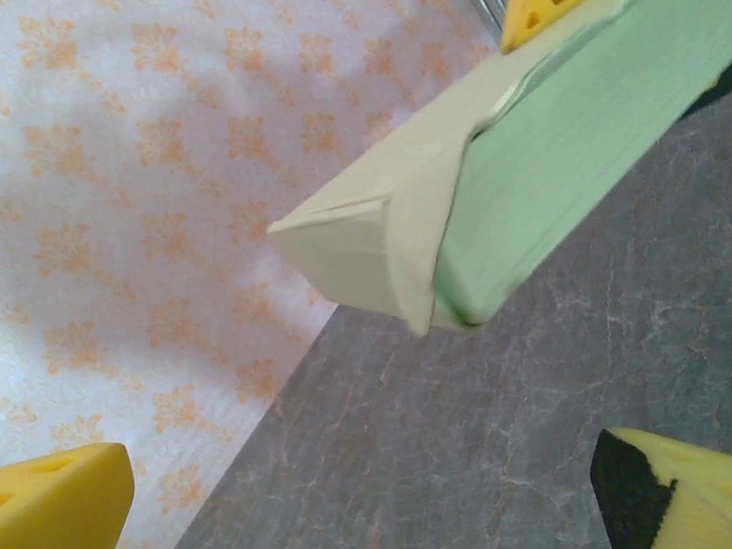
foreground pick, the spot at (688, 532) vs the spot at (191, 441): the spot at (688, 532)
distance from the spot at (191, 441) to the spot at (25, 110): 37.0cm
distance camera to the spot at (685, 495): 6.8cm
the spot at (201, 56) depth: 49.9cm
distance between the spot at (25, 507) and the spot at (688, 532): 9.6cm
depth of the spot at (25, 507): 6.5cm
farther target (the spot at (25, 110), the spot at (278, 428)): the spot at (278, 428)
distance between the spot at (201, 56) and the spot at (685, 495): 55.2cm
